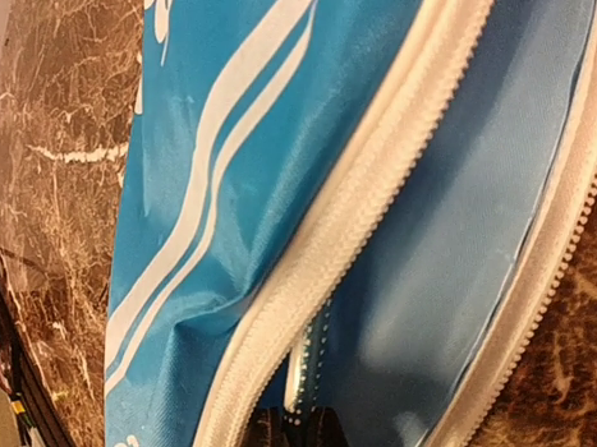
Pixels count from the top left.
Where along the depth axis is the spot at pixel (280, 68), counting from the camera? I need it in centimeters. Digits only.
9.3

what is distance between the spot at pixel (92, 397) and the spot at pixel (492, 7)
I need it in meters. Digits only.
0.260

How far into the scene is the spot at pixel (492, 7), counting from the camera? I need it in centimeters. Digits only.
7.2

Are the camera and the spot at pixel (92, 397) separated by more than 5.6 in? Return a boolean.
true

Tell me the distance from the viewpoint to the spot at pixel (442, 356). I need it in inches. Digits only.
3.3

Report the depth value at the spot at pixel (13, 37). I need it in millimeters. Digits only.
397

